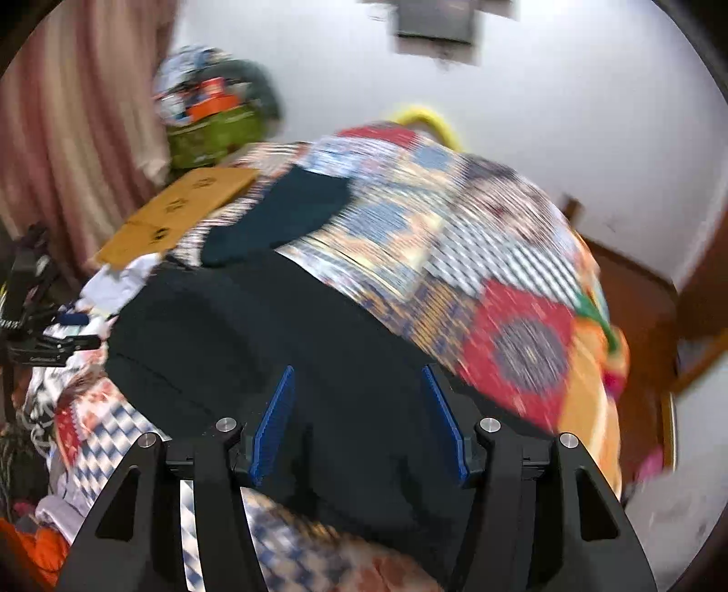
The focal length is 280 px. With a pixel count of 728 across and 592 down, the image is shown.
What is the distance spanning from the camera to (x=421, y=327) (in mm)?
333

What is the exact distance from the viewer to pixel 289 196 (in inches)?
22.72

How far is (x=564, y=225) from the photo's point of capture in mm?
446

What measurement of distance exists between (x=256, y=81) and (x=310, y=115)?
411 mm

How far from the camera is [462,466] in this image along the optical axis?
0.063m

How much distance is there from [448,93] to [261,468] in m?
1.577

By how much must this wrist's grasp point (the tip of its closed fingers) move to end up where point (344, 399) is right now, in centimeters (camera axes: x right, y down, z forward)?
(-1.0, 4.4, 9.6)

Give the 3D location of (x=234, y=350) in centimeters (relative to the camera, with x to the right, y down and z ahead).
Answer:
(-11.4, 4.5, 24.5)

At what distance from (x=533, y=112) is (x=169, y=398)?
1.663m

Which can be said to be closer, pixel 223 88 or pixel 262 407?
pixel 262 407

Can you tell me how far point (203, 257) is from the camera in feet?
1.572

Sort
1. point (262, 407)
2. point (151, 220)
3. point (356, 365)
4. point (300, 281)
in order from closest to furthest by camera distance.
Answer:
point (262, 407), point (356, 365), point (300, 281), point (151, 220)

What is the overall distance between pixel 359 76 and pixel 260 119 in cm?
69.1

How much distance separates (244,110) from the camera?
50.70 inches

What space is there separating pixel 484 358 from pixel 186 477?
13.19 inches

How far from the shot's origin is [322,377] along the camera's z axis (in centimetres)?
23.7

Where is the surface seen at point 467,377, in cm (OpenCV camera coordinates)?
(13.2, 8.7, 30.2)

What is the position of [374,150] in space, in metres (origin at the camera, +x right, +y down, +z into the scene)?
(0.050, -0.403, 0.663)

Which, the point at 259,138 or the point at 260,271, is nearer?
the point at 260,271

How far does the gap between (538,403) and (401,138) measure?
0.726 meters

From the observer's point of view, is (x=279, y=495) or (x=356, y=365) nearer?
(x=279, y=495)

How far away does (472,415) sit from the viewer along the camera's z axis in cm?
7.9

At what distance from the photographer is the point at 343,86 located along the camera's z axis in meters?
1.218

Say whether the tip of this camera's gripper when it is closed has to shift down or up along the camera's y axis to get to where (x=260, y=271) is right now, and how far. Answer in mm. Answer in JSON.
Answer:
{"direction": "up", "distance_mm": 74}

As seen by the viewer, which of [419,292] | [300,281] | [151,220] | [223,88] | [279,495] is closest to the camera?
[279,495]

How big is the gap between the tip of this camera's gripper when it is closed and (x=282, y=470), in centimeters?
10.7

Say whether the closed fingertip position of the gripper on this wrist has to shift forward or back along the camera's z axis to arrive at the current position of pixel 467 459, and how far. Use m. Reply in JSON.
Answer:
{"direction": "back", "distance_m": 0.065}
